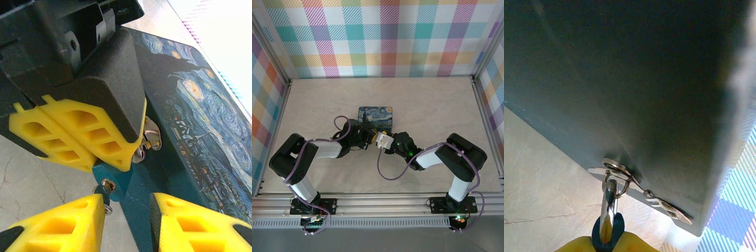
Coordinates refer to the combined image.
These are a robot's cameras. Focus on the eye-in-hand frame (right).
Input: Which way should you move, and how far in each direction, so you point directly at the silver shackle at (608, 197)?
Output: Right: 0.1 inches, up: 0.7 inches
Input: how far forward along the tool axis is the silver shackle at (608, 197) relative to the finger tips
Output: 0.4 inches
